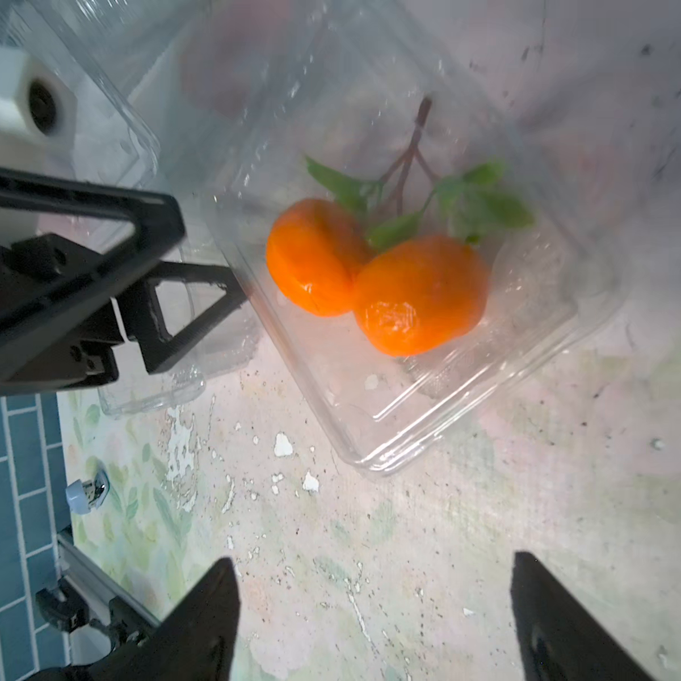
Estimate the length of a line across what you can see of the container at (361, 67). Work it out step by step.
Real size: about 23.8 cm
Opposite edges: (282, 64), (499, 390)
Size in pixels = sqrt((499 - 282)^2 + (390 - 64)^2) = 392 px
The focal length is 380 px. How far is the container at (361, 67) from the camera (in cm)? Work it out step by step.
Distance from the camera = focal length * real size / size in pixels = 380 * 23.8 / 392 = 23.1 cm
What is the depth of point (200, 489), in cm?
37.7
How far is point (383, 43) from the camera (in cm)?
21.2
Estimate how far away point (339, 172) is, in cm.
23.7
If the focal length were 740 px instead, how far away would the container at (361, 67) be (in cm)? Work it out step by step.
Distance from the camera = focal length * real size / size in pixels = 740 * 23.8 / 392 = 44.9 cm
